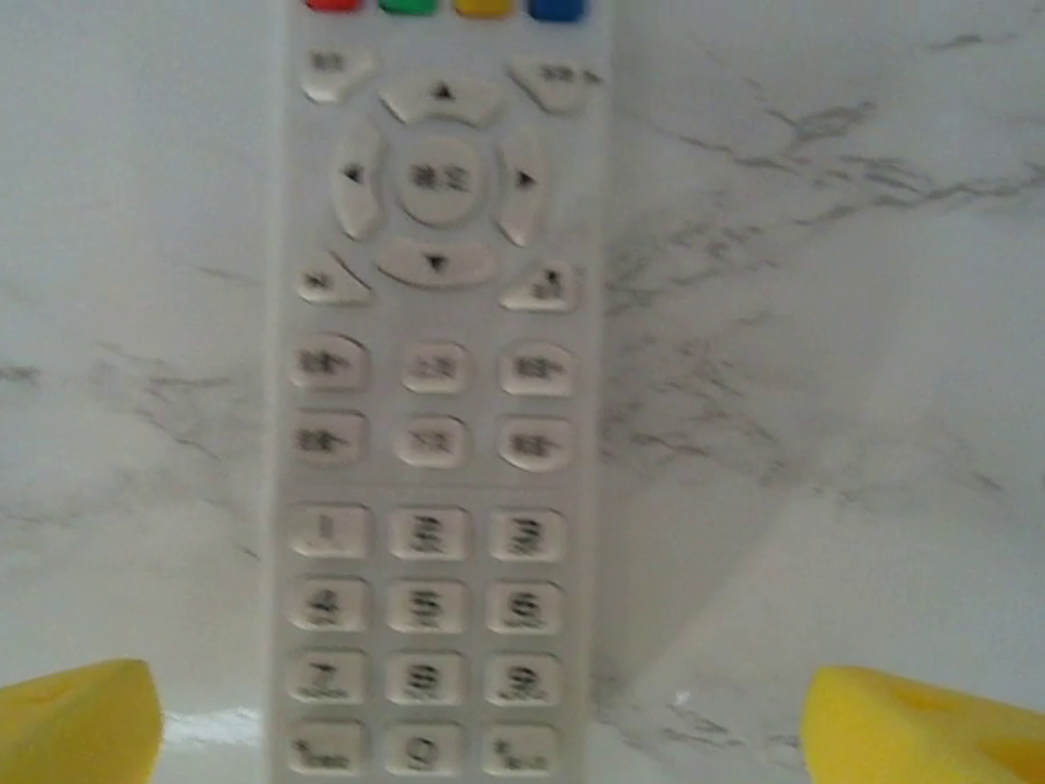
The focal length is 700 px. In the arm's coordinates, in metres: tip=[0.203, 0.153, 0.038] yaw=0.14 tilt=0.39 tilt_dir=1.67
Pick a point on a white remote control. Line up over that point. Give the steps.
White remote control: pixel (432, 557)
Spot straight below the gripper: (480, 677)
Gap right in the picture: about -0.008 m
Gap up in the picture: about 0.018 m
Picture right, in the arm's axes = (cos(yaw), sin(yaw)) = (cos(0.14), sin(0.14)) = (0.990, 0.140)
Picture up, in the arm's axes = (-sin(yaw), cos(yaw)) = (-0.140, 0.990)
Move = gap right * picture right + gap up * picture up = -0.008 * (0.990, 0.140) + 0.018 * (-0.140, 0.990) = (-0.010, 0.017) m
Target = tip + move = (0.203, 0.153) + (-0.010, 0.017) = (0.193, 0.170) m
Distance to move = sqrt((-0.010)^2 + 0.017^2) = 0.01972 m
Lined up before the move (within 0.02 m)? 0.01972 < 0.02, so yes
